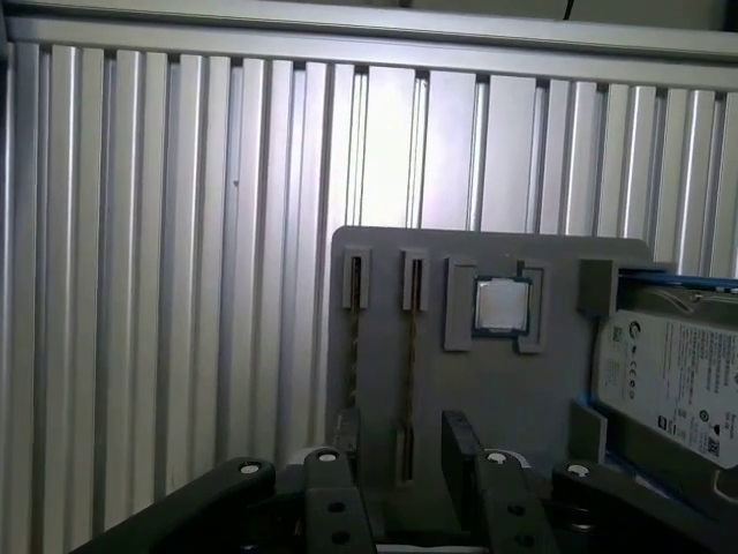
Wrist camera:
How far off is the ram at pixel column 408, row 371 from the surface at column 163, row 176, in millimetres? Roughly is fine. About 200 mm
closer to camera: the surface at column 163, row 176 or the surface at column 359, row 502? The surface at column 359, row 502
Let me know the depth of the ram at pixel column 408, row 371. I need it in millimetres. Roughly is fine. About 291 mm
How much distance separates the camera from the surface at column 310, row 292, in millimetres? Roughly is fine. About 296 mm
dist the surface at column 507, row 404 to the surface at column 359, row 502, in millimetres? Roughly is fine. About 229 mm
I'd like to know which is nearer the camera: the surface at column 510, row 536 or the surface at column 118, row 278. The surface at column 510, row 536
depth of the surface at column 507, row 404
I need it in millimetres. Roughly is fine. About 295 mm
